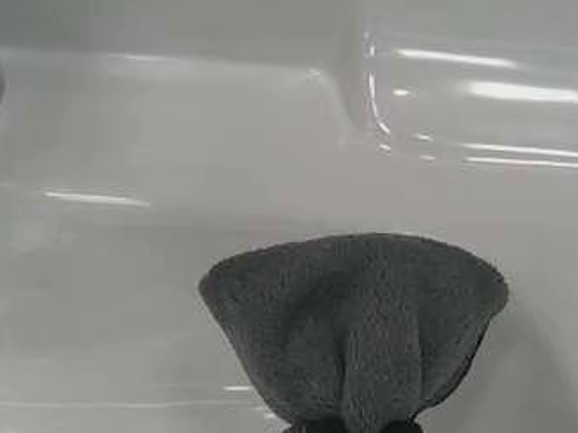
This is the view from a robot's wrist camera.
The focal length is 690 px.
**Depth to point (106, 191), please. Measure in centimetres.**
~29.6 centimetres

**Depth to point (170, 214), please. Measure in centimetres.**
~29.4 centimetres

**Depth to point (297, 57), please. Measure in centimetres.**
~33.5 centimetres

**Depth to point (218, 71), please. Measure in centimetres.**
~33.8 centimetres

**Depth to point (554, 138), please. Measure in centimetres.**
~31.6 centimetres

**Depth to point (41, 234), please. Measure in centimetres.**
~30.1 centimetres

